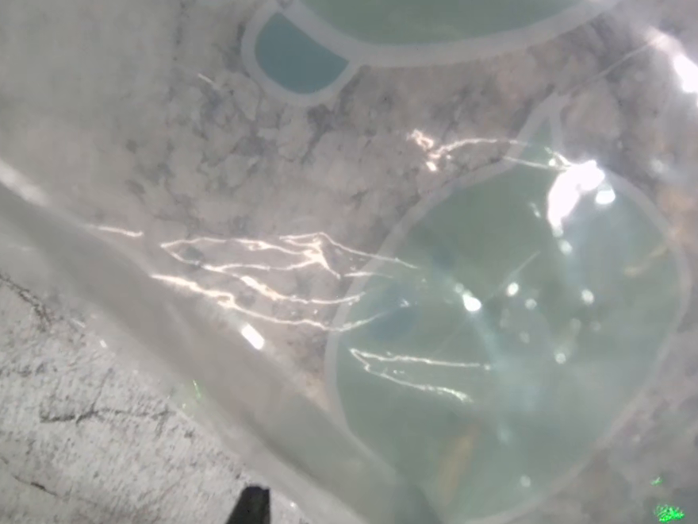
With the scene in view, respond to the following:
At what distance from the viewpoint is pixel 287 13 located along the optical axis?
0.124 metres

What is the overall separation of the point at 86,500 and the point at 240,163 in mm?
114

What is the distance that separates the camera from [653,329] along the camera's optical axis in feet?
0.564

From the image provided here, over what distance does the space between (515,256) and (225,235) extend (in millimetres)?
83

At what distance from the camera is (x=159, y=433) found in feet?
0.538

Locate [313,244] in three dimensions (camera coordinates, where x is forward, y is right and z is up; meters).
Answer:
(0.147, -0.010, 0.005)

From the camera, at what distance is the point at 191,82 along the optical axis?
0.127 m

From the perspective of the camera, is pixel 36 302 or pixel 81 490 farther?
pixel 81 490

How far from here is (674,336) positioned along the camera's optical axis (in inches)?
6.84

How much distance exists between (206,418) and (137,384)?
2.3cm

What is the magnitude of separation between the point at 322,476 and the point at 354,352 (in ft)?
0.146

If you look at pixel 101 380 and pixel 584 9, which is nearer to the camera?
pixel 584 9

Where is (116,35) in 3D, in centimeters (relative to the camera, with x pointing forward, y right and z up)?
(12.1, -5.6, 5.1)

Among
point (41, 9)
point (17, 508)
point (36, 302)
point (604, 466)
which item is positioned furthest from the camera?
point (604, 466)

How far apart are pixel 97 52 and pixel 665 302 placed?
0.173 meters

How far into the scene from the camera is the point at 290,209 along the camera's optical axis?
0.468 ft

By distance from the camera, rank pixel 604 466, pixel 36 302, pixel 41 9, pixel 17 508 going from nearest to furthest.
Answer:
1. pixel 41 9
2. pixel 36 302
3. pixel 17 508
4. pixel 604 466

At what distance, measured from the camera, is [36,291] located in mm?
142

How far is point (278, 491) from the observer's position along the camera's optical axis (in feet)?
0.582

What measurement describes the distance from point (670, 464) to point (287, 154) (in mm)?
163

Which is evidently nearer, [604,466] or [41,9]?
[41,9]

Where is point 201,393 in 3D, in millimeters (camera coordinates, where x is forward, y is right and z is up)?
(161, -44, -36)

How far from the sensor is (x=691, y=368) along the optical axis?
179 mm
